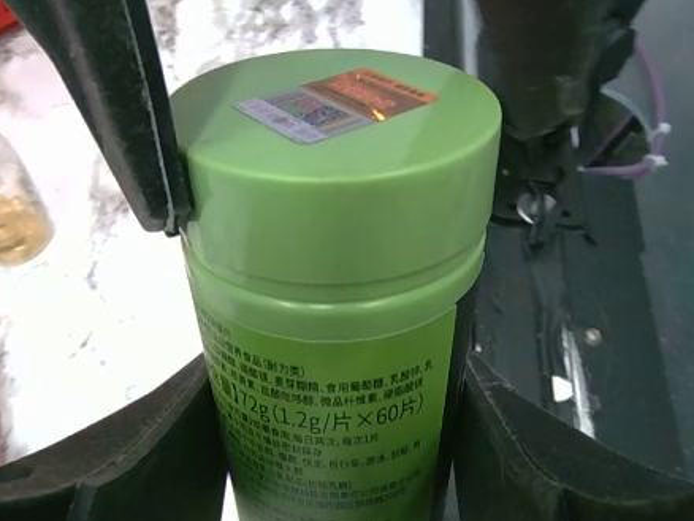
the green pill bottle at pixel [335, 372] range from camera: 9.0 cm
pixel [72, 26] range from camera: 6.7 cm
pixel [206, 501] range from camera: 11.7 cm
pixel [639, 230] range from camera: 43.6 cm
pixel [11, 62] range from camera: 46.0 cm
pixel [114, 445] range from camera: 8.9 cm
